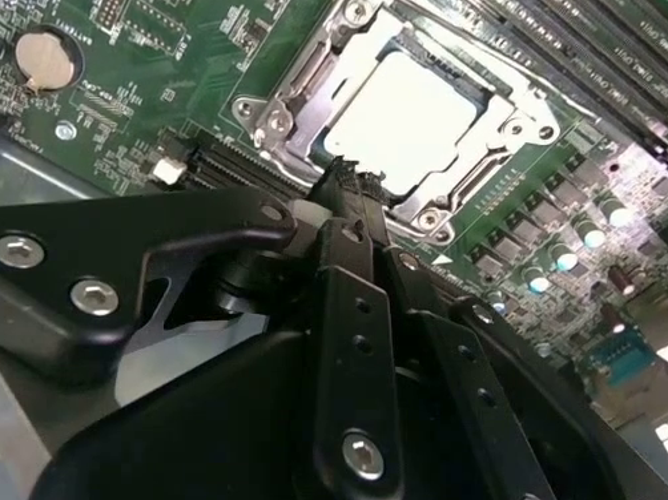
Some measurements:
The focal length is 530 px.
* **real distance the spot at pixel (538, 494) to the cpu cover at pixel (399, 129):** 13.4 centimeters
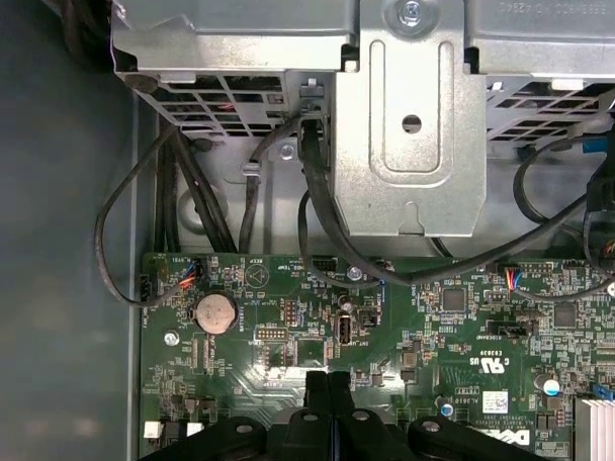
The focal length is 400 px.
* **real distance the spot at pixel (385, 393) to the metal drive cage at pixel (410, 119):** 14.3 centimeters
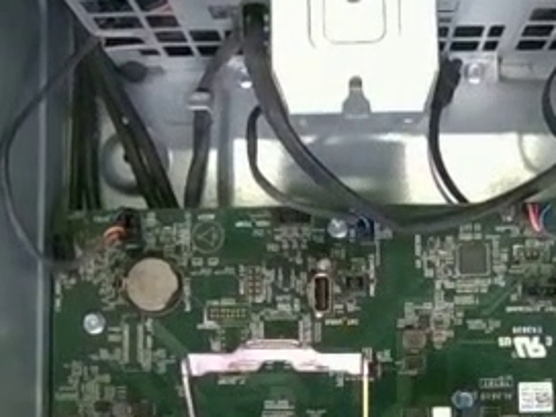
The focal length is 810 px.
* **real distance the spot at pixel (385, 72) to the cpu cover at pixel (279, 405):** 13.3 centimeters
